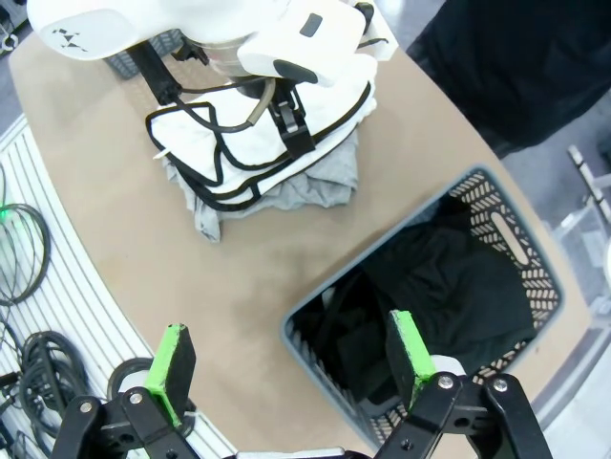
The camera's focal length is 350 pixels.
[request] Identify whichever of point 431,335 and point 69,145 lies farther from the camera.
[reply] point 69,145
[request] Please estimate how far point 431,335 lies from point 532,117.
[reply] 18.9 in
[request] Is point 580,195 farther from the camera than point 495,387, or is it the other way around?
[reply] point 580,195
